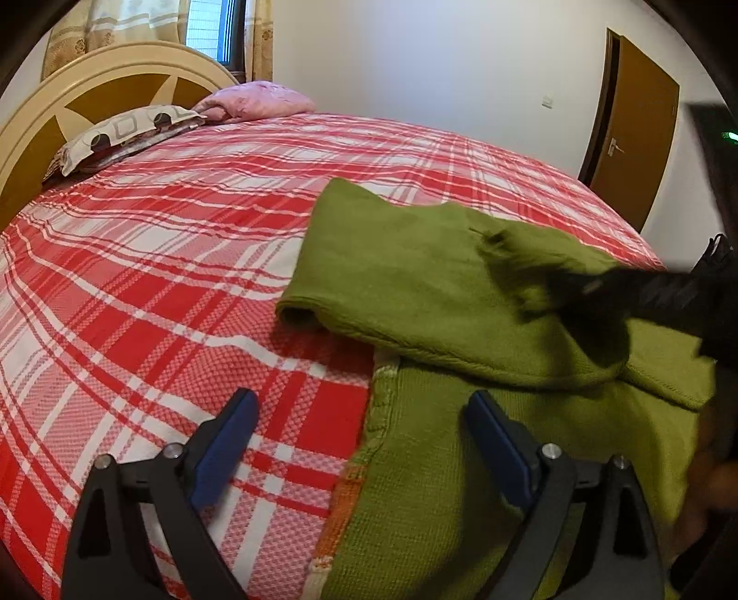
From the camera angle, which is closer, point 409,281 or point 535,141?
point 409,281

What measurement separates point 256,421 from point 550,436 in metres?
0.127

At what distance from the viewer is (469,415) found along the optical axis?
10.0 centimetres

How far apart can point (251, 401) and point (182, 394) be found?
1.41 inches

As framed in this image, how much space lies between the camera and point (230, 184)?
12.04 inches

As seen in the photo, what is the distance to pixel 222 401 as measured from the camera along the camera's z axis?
10.3 centimetres

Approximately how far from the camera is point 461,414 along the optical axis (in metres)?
0.104

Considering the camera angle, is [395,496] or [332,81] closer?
[395,496]

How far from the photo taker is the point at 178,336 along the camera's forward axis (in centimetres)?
12.5

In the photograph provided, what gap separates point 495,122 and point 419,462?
2.248m

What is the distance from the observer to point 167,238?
7.91 inches

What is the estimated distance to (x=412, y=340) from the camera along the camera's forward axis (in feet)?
0.385

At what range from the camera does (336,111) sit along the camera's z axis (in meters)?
1.724

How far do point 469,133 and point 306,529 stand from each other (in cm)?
224.5

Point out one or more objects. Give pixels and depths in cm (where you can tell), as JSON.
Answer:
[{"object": "wooden headboard", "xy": [92, 93]}, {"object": "brown door", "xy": [641, 139]}, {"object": "red plaid bedspread", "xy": [161, 259], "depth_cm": 17.6}]

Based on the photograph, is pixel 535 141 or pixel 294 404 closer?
pixel 294 404

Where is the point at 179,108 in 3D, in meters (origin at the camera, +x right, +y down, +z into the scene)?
(-0.671, -0.765, 0.672)

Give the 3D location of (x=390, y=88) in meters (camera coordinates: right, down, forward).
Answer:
(0.213, -1.616, 1.537)
